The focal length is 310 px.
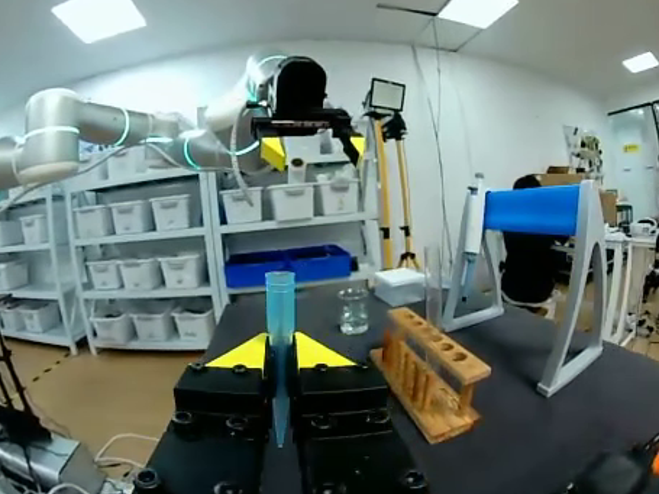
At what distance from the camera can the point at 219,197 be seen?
79.62 inches

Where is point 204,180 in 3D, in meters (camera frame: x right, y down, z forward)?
(-0.822, -0.442, 1.877)

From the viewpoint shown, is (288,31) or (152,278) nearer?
(152,278)

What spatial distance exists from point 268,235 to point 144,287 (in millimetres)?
1118

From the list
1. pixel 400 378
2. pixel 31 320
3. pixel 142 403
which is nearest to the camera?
pixel 400 378

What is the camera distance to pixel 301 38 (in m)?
2.36

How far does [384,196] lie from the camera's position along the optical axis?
2.00m

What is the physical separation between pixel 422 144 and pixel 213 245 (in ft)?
6.75

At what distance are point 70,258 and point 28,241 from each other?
1.674 ft

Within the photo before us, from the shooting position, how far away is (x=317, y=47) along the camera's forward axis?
7.962 ft

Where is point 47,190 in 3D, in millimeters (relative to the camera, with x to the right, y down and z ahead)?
(-2205, -411, 1609)

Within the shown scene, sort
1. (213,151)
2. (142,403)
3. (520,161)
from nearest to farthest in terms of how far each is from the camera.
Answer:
(213,151)
(142,403)
(520,161)

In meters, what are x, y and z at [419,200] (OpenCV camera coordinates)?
(0.837, -0.413, 2.722)

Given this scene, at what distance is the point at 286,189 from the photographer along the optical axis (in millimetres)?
1907

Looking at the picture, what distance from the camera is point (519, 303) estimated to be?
5.097 feet

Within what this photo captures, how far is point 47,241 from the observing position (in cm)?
169.3

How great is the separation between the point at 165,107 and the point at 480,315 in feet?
9.11

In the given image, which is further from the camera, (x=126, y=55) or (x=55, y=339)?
(x=126, y=55)

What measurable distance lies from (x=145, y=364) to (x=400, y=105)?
2618mm

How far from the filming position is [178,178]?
2088 millimetres

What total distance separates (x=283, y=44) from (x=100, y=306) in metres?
2.94

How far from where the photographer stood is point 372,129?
6.569ft

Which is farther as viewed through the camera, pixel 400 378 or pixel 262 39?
pixel 262 39
